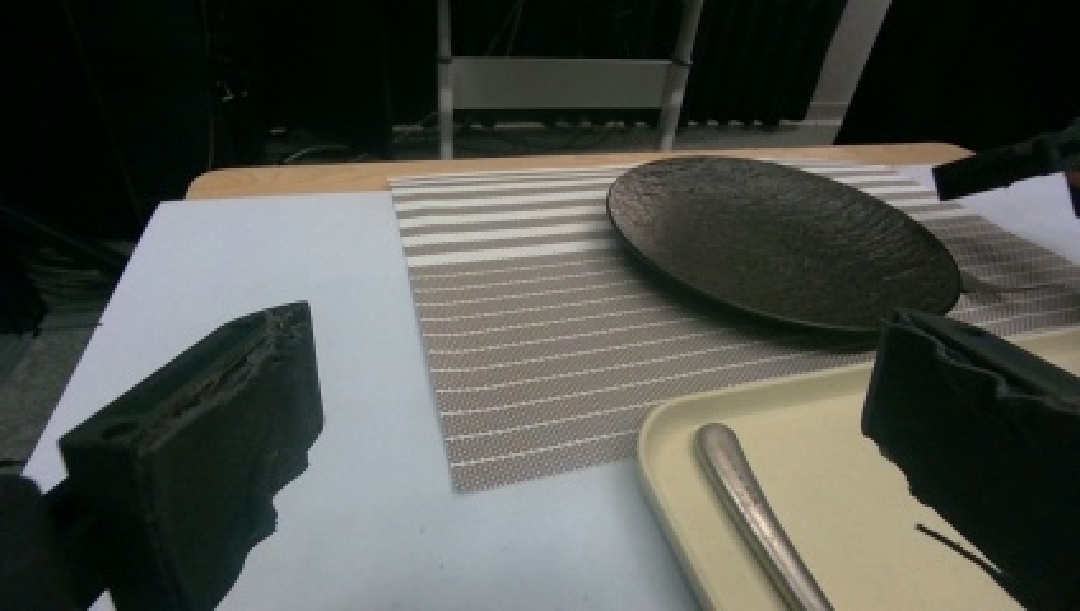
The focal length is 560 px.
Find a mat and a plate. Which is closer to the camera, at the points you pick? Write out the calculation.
Mat: pixel (561, 344), depth ~ 27.0 cm
Plate: pixel (778, 240), depth ~ 35.6 cm
Compare the depths: 27.0 < 35.6
Answer: mat
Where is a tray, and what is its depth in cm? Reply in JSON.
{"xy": [689, 431], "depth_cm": 22.6}
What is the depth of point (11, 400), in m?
0.968
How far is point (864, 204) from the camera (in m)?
0.382
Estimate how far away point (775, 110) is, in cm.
249.6
